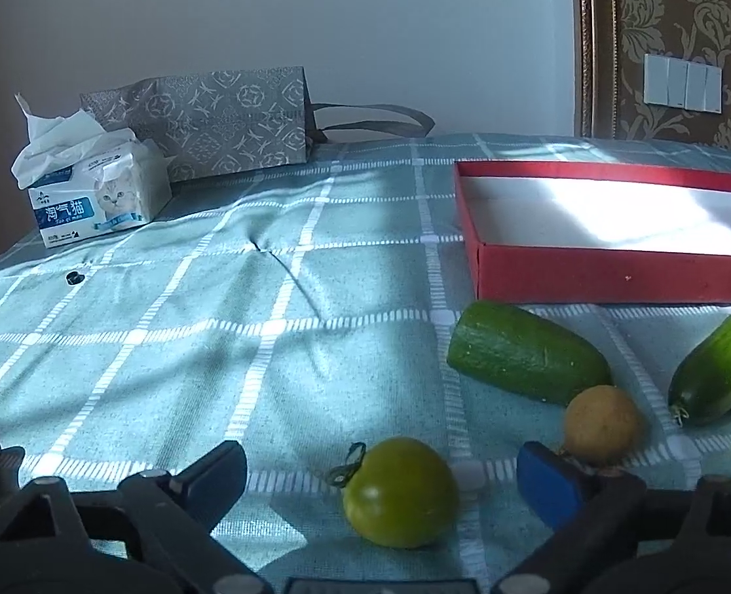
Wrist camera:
Distance between the shallow red box near (659, 276) and the grey paper bag near (215, 119) please
Answer in inches. Number only. 19.4
Are the camera and the tissue pack near (93, 194) separated by more than 10 inches? Yes.
Verify: the grey paper bag near (215, 119) has smaller depth from the camera than the surface at (578, 130). Yes.
which one is more distant the surface at (385, 143) or the green tomato near (400, 492) surface at (385, 143)
Of the surface at (44, 40) and the surface at (333, 428), which sits deeper in the scene? surface at (44, 40)
Distance from the small brown fruit near (602, 424) to the surface at (431, 323), in inches? Number only. 4.5
So how far away from us is the shallow red box near (659, 276) in this picture, in inches? Number only. 9.2
The surface at (431, 323) and the small brown fruit near (602, 424): which of them is farther from the lens? surface at (431, 323)
